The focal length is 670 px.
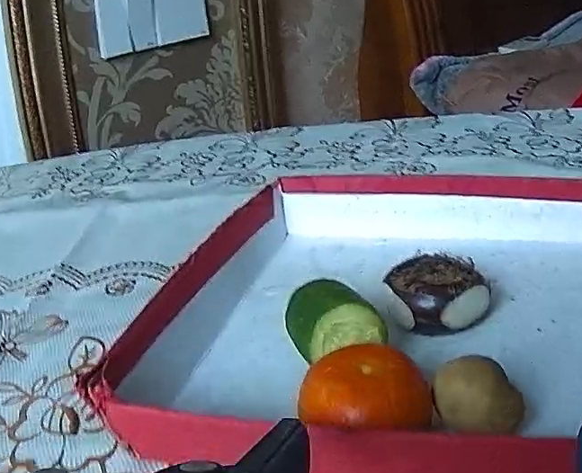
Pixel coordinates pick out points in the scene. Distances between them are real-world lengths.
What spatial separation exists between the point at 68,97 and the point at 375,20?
0.57 m

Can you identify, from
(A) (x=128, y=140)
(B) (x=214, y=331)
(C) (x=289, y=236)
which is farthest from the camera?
(A) (x=128, y=140)

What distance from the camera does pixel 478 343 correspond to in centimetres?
26.5

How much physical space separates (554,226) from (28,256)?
0.32 m

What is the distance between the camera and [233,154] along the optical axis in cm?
54.7

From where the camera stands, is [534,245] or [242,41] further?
[242,41]

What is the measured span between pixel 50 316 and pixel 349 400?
0.20 m

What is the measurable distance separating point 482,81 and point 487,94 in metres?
0.04

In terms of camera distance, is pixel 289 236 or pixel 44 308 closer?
pixel 44 308

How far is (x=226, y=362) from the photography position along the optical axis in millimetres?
277

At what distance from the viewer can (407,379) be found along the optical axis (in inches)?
8.07

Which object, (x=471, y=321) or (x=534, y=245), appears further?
(x=534, y=245)

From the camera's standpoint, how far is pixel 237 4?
1.00 m

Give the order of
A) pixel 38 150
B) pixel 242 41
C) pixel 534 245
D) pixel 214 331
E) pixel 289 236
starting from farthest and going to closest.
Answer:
pixel 242 41 → pixel 38 150 → pixel 289 236 → pixel 534 245 → pixel 214 331

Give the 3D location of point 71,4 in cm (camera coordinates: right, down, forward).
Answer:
(-30.5, -30.5, 83.5)

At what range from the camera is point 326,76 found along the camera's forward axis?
1.21 metres

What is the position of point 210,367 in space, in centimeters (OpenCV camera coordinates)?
(-3.4, 5.4, 27.7)

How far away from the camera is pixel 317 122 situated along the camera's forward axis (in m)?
1.23

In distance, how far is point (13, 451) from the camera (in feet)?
0.79

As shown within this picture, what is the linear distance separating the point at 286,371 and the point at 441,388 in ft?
0.26

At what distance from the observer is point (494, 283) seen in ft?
0.99

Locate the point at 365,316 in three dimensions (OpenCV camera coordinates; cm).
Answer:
(2.7, 2.9, 24.4)

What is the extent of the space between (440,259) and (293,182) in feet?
0.36
